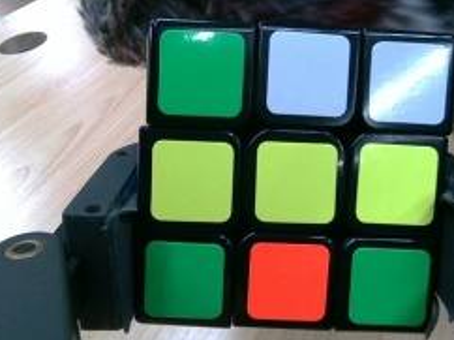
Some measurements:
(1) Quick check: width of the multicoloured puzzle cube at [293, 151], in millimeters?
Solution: Maybe 58 mm.
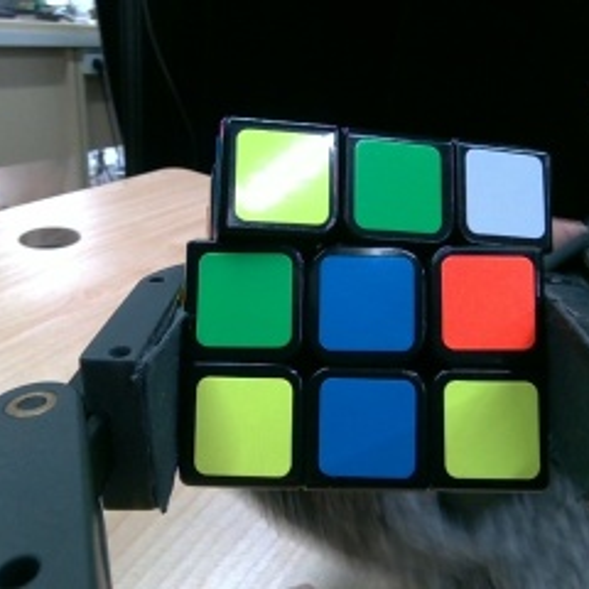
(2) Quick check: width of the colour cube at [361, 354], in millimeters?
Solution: Maybe 61 mm.
